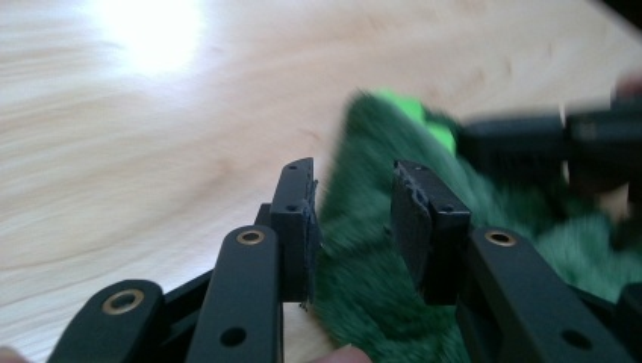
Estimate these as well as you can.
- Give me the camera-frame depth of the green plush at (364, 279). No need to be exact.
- 11 centimeters
